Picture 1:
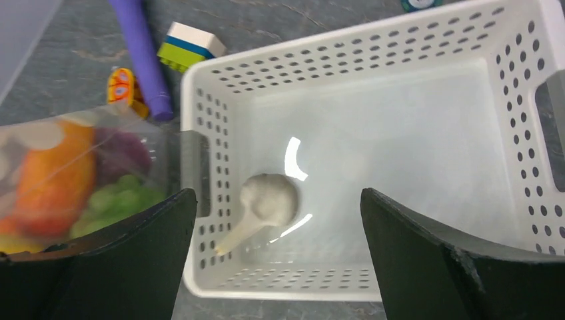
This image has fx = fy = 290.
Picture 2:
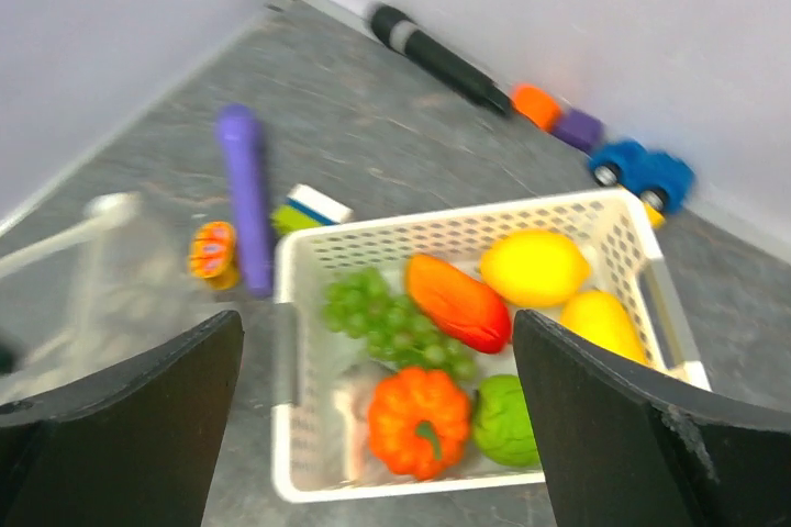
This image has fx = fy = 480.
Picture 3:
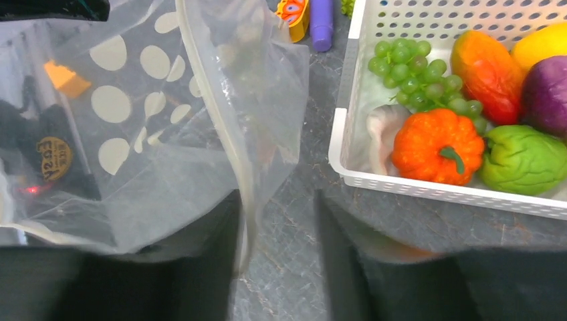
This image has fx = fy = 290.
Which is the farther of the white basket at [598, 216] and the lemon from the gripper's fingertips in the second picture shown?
white basket
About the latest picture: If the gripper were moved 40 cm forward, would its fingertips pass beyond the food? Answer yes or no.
yes
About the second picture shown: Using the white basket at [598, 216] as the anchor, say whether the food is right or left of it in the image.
left
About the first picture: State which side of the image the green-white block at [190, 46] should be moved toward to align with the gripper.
right
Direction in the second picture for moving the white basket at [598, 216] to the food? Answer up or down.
down
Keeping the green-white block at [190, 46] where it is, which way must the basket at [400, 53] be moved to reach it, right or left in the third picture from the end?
left
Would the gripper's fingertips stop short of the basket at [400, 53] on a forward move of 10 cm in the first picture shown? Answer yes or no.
yes
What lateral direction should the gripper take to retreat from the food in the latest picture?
left
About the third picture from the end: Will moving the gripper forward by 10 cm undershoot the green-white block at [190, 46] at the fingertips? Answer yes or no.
yes
